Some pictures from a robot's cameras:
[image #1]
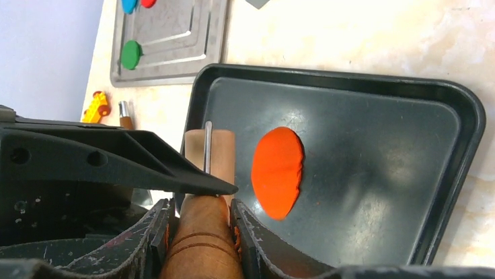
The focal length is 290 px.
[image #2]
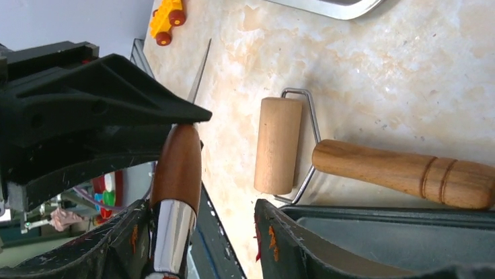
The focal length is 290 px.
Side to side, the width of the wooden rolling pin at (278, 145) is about 0.039 m.
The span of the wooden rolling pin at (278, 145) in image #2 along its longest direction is 0.095 m.
